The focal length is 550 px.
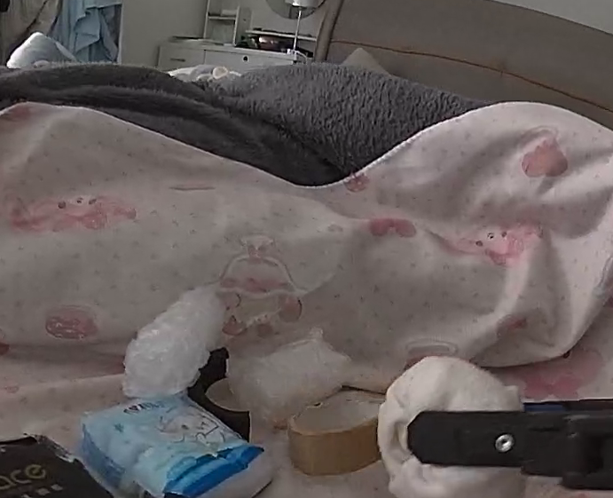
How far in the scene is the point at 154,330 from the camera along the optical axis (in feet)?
0.778

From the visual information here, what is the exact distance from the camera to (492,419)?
162 mm

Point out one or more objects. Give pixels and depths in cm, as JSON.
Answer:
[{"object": "blue-and-white tissue pack", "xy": [174, 455], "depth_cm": 19.4}]

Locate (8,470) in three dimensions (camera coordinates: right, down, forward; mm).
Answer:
(-106, 75, 161)

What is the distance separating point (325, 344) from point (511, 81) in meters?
1.740

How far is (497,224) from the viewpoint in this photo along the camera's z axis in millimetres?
373

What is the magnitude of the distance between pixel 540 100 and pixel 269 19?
52.05 inches

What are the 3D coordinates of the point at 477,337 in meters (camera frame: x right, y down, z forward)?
(0.107, 0.050, 0.327)

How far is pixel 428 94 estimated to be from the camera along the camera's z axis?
38.7 cm

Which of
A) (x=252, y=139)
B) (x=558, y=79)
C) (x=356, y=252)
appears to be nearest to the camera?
(x=356, y=252)

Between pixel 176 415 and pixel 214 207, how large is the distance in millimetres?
142

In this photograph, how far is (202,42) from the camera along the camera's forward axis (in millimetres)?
2431

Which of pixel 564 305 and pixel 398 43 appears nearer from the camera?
pixel 564 305

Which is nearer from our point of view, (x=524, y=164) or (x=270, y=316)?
(x=270, y=316)

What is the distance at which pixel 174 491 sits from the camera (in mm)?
180

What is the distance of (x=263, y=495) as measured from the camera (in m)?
0.208

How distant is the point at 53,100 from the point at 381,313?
10.94 inches

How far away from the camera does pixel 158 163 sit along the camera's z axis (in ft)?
1.205
